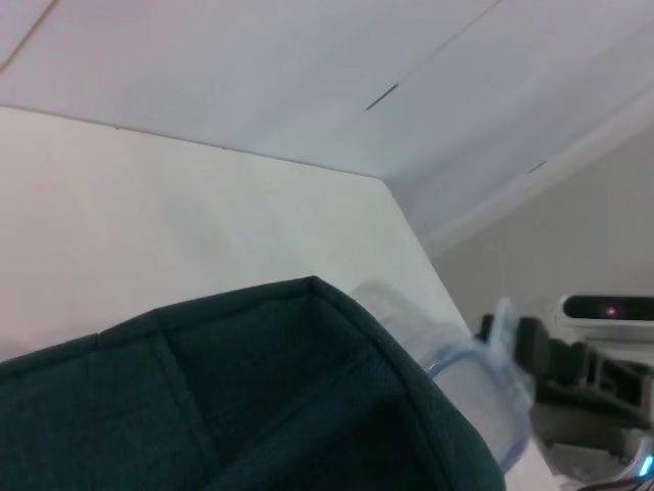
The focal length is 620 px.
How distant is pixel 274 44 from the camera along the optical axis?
492 millimetres

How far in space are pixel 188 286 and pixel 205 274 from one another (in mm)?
26

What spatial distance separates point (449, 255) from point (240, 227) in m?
1.035

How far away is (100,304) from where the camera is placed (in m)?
0.402

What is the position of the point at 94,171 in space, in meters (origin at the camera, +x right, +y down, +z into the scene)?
(-0.167, -0.057, 0.461)

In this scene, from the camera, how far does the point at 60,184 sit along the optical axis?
429 mm

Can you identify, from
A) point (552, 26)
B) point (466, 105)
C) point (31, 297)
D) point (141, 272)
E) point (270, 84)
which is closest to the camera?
point (31, 297)

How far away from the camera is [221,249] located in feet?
1.744

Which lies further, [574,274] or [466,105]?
[574,274]

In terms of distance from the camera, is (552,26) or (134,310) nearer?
(134,310)

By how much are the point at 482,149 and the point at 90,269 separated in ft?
2.336

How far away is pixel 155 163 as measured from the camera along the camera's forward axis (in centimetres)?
52.2

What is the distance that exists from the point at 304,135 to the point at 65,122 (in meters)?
0.265

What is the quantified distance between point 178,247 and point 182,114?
11.9cm

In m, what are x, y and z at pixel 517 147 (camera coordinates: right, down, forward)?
(0.328, -0.168, 1.044)

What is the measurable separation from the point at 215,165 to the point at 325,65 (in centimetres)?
13.8

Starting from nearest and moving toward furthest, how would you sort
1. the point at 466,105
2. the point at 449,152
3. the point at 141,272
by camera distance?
1. the point at 141,272
2. the point at 466,105
3. the point at 449,152

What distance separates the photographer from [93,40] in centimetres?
40.7

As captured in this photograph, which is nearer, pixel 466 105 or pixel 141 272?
pixel 141 272

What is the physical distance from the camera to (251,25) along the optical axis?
1.505ft

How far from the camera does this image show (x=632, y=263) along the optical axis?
1.355 m

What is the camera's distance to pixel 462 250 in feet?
4.967

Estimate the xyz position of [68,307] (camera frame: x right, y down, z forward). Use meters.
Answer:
(-0.153, 0.036, 0.382)
